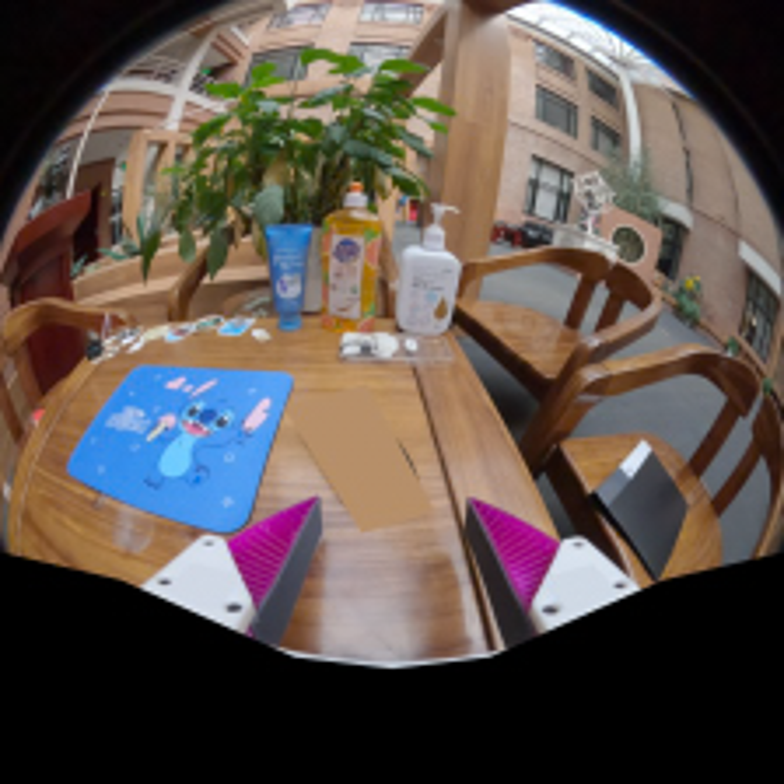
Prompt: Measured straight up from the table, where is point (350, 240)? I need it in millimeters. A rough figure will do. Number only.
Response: 141

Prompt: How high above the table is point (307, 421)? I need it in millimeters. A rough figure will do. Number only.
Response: 0

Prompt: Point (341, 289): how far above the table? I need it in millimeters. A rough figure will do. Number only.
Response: 70

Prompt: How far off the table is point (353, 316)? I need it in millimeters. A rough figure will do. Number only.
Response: 30

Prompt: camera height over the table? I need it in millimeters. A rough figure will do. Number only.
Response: 205

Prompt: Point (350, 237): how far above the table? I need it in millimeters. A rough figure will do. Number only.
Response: 145

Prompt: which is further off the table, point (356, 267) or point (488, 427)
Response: point (356, 267)

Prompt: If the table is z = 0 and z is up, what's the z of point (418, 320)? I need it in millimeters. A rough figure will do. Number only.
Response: 27

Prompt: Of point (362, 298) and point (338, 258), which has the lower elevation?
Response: point (362, 298)

